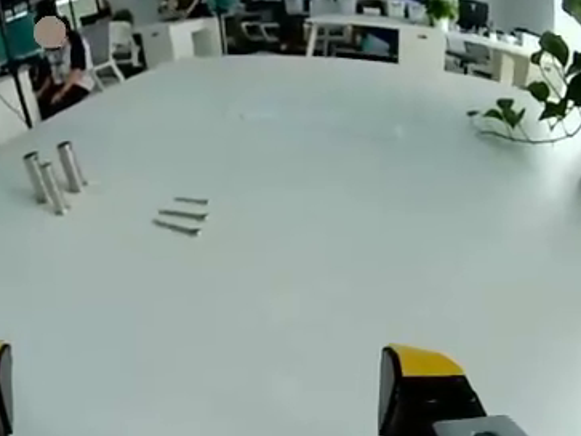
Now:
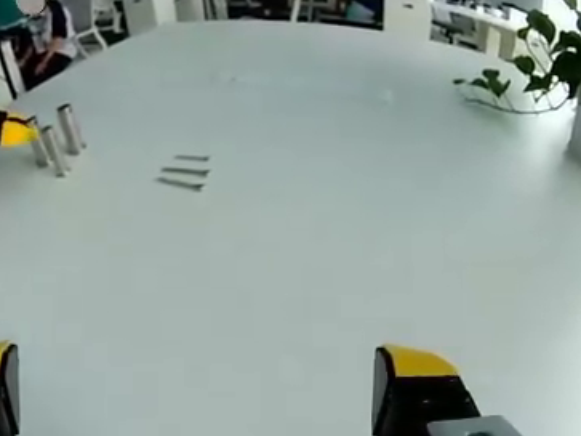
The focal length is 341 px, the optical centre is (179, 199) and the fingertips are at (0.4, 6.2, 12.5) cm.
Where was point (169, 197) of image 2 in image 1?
[167, 239]
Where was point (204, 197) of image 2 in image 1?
[202, 239]
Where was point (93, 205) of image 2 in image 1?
[88, 246]
